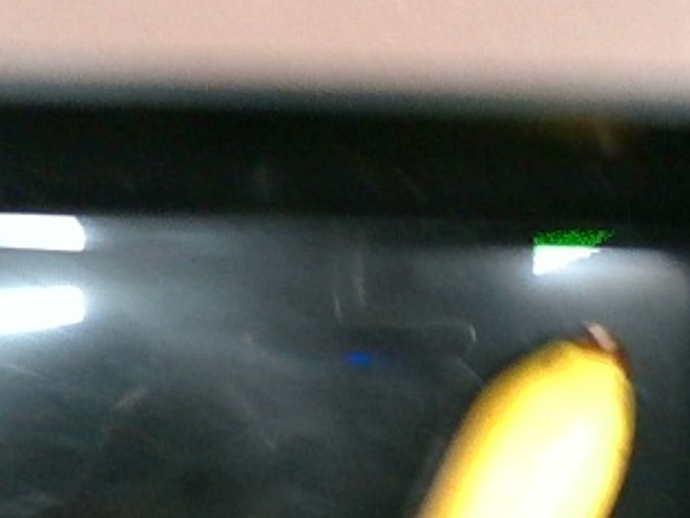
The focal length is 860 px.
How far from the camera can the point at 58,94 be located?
146mm

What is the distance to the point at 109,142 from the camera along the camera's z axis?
0.554ft

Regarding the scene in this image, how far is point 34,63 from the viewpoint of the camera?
238 millimetres

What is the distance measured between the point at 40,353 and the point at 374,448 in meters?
0.09

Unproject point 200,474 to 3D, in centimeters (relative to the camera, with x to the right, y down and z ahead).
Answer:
(-3.9, 5.8, 22.6)

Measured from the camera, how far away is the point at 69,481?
22.8 cm

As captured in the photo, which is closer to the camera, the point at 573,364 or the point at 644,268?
the point at 573,364

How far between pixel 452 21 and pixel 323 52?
3.4 centimetres

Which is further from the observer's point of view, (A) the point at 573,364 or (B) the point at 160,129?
(A) the point at 573,364

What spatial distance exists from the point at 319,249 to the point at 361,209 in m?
0.02

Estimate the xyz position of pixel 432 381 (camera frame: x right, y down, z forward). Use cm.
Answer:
(2.3, 3.3, 22.5)

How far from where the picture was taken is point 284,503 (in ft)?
0.74

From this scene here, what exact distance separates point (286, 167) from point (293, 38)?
6.5 cm

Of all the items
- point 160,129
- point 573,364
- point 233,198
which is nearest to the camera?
point 160,129

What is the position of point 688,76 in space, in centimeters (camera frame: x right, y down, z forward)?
(9.1, -4.8, 22.8)

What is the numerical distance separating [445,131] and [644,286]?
0.10 meters

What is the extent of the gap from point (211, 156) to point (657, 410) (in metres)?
0.13

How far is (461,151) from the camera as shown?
0.17 meters

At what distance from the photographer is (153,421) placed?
0.23 metres

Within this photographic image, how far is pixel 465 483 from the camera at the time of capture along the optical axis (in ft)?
0.61

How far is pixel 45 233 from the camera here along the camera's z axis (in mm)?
233

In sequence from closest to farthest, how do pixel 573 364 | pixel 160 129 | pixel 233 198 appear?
pixel 160 129, pixel 573 364, pixel 233 198
